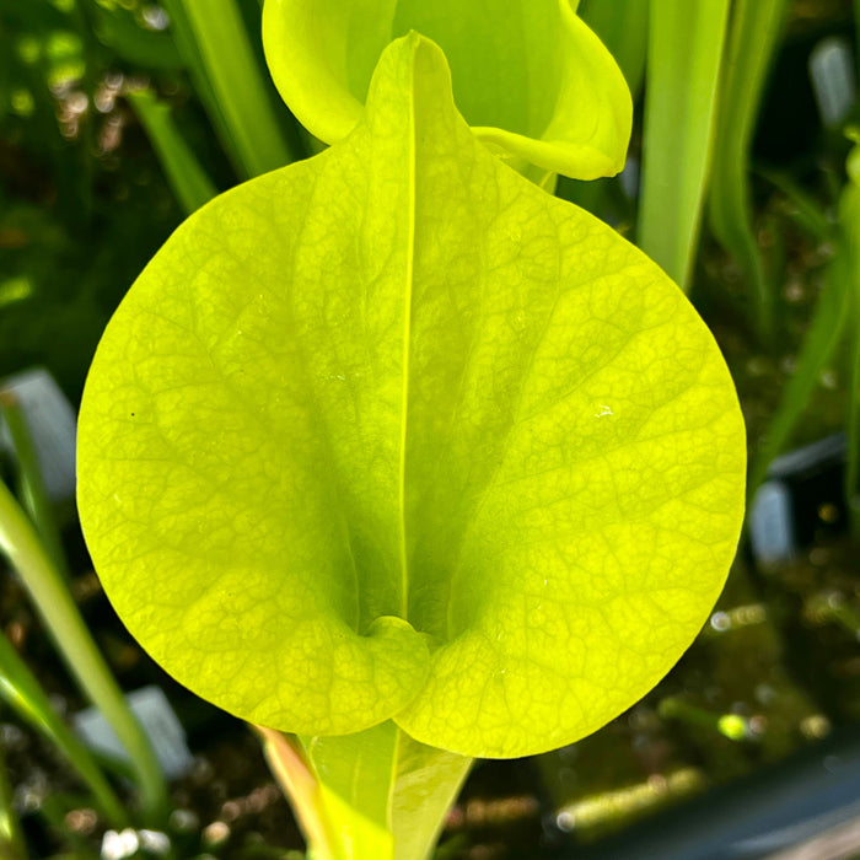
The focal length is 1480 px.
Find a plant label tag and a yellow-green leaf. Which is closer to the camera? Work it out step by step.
Plant label tag: pixel (151, 725), depth ≈ 35.4 cm
Yellow-green leaf: pixel (408, 447), depth ≈ 21.5 cm
Comparison: 21.5 < 35.4
Closer: yellow-green leaf
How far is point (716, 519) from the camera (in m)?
0.20
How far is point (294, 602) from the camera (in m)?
0.21
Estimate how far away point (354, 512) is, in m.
0.22
